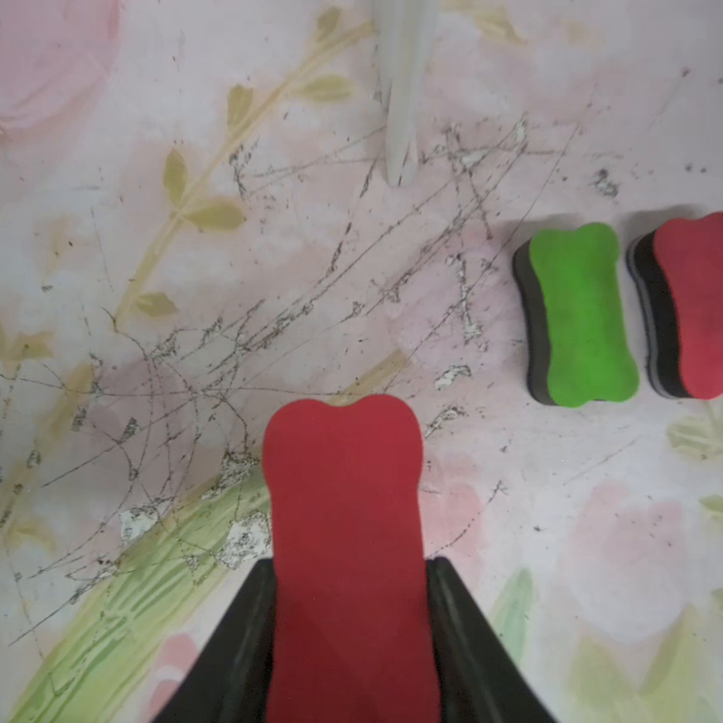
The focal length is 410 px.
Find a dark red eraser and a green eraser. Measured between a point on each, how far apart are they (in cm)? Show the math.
Dark red eraser: pixel (341, 455), depth ≈ 9.1 cm
Green eraser: pixel (582, 367), depth ≈ 16.5 cm
Difference in the image plane ≈ 9.8 cm
Depth difference = 16.5 − 9.1 = 7.4 cm
Distance = √(difference in the image plane² + depth difference²) = √(9.8² + 7.4²) = 12.3 cm
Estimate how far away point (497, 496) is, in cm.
18.5
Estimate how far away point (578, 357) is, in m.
0.166
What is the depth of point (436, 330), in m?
0.190
